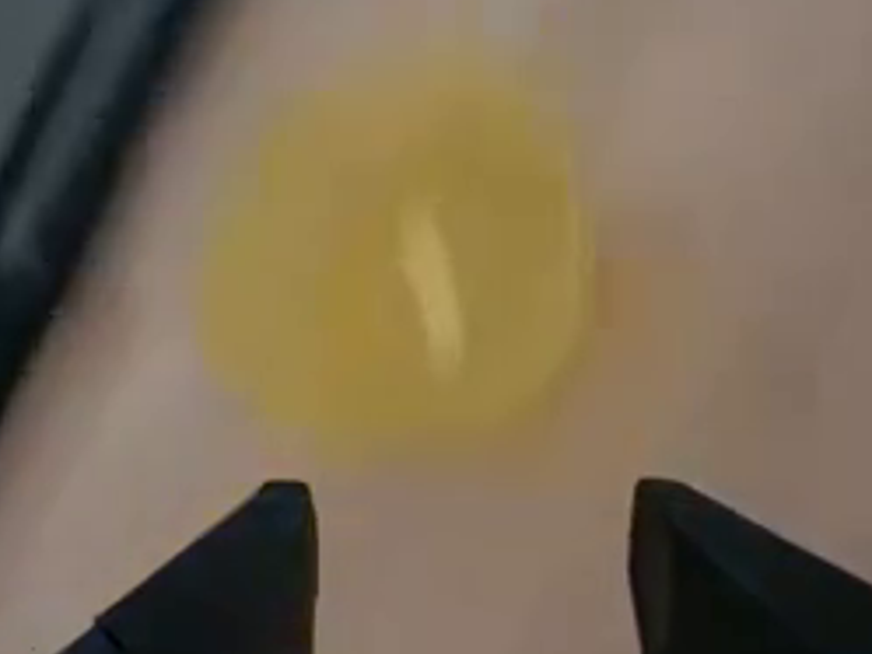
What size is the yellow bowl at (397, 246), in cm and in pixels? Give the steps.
Actual size ≈ 13.3 cm
Opposite edges: (204, 294), (582, 219)
Size in pixels = √((582 - 204)² + (294 - 219)²) = 385 px
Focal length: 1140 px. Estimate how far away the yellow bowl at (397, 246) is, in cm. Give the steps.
Distance = focal length · actual size / size in pixels = 1140 · 13.3 / 385 = 39.4 cm
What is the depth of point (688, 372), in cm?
31.5
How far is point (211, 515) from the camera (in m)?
0.370
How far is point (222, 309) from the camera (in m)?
0.390
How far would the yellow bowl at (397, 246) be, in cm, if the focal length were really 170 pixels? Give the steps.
Distance = focal length · actual size / size in pixels = 170 · 13.3 / 385 = 5.9 cm
